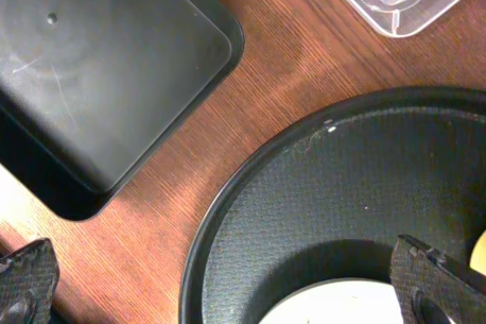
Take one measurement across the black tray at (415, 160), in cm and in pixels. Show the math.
Actual size ≈ 14.6 cm
Edge pixels: (339, 103), (388, 275)
Size in pixels = √((388 − 339)² + (275 − 103)²) = 179 px
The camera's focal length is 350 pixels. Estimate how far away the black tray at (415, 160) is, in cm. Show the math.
Depth = focal length × actual size ÷ size in pixels = 350 × 14.6 ÷ 179 = 28.5 cm
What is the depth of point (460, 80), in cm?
25.7
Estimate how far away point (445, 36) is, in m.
0.255
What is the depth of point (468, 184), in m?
0.263
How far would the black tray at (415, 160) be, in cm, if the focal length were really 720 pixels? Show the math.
Depth = focal length × actual size ÷ size in pixels = 720 × 14.6 ÷ 179 = 58.7 cm
